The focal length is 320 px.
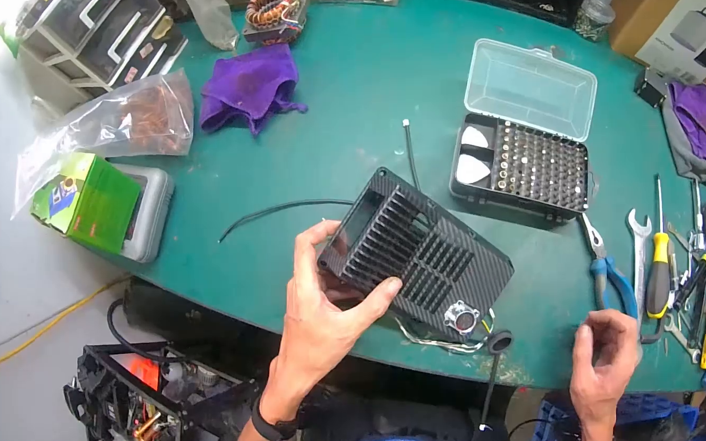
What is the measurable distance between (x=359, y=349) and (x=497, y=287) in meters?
0.159

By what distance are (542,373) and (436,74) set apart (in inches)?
15.59

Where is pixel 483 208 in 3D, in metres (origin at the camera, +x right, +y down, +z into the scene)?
(0.143, -0.014, 0.336)

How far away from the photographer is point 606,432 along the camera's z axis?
218 millimetres

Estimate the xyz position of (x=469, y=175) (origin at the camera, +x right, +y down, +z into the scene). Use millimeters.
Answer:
(119, -48, 316)

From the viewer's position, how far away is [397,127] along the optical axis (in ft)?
1.235

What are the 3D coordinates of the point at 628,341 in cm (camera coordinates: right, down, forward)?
(25.7, 11.3, 20.6)

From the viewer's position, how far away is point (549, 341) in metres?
0.294

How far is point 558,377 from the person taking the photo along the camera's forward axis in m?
0.283

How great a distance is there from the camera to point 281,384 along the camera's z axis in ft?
0.910

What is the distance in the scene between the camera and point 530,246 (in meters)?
0.320

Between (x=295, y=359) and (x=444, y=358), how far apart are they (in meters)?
0.156

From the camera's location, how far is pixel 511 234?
1.068 feet

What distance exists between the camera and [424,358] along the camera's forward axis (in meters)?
0.314

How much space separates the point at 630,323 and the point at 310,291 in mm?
303

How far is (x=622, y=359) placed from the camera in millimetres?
204
